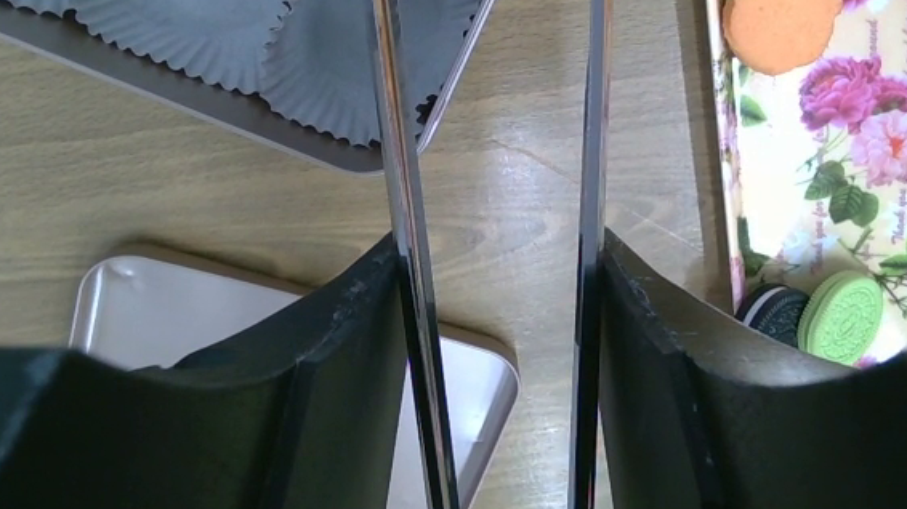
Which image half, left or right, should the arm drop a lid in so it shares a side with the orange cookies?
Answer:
right
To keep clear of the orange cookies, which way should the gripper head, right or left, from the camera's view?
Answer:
left
